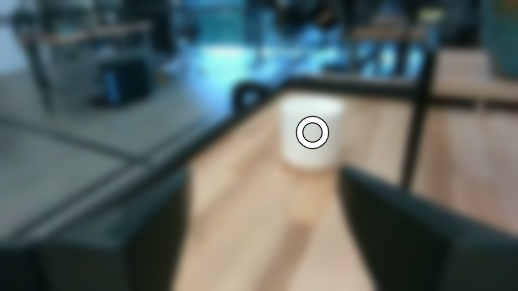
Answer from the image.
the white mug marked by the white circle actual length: 11.6 cm.
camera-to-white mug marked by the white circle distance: 39.8 cm.
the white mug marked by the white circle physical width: 8.2 cm.
